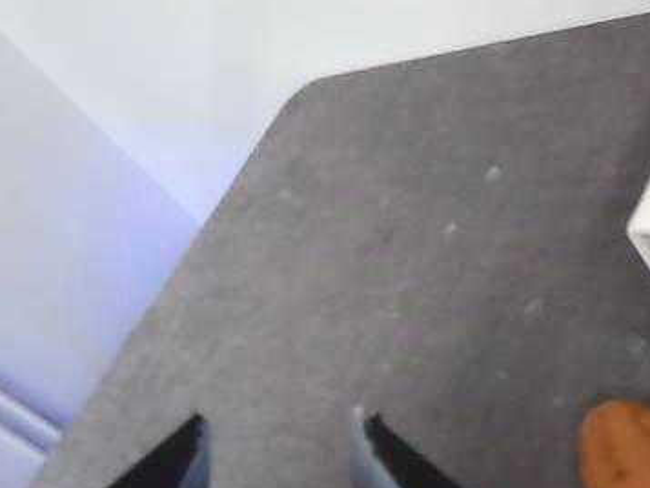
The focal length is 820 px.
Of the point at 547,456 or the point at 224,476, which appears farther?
the point at 224,476

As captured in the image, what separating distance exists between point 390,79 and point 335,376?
432mm

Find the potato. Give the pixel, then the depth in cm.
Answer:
(636, 470), 46.5 cm

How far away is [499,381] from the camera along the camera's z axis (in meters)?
0.63

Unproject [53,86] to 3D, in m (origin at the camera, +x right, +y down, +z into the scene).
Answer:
(-0.458, -0.266, 1.383)

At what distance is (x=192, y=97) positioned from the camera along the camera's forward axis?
1.27 m

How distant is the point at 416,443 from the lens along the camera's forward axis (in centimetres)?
63.7

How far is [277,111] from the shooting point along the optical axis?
1.21m

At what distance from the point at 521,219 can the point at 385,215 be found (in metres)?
0.16

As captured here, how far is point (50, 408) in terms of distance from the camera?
1385 mm

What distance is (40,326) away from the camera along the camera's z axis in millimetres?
1372

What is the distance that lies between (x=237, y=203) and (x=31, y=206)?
487 millimetres

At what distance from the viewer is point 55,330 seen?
138.8 centimetres

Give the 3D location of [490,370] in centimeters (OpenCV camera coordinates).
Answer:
(12.8, 9.8, 63.9)

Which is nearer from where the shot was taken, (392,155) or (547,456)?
(547,456)

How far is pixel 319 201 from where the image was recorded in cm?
93.6

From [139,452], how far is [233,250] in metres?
0.27

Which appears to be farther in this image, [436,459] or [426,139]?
[426,139]
